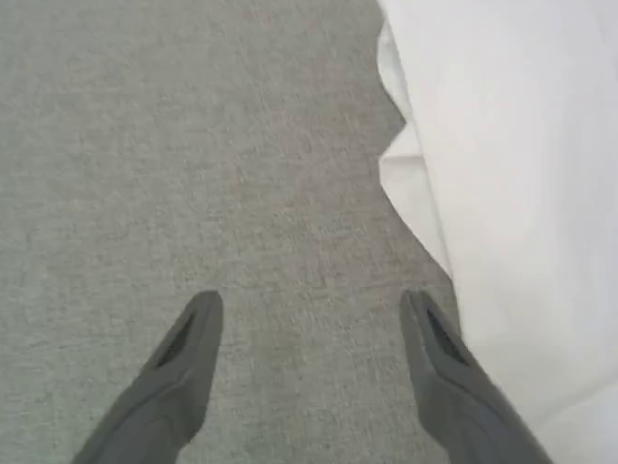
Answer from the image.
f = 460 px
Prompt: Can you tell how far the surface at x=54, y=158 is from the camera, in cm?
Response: It's roughly 19.3 centimetres from the lens.

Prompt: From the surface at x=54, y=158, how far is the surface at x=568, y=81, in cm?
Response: Around 20.4 centimetres.

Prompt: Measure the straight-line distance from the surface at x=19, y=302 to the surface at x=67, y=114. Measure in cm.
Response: About 8.7 centimetres apart.

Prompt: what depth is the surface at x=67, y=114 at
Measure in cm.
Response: Roughly 20.5 centimetres.

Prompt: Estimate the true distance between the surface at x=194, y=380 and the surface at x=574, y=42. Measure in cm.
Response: They're about 17.4 centimetres apart.

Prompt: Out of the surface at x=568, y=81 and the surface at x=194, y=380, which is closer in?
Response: The surface at x=194, y=380, it seems.

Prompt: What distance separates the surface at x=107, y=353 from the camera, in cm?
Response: Its depth is about 15.7 centimetres.

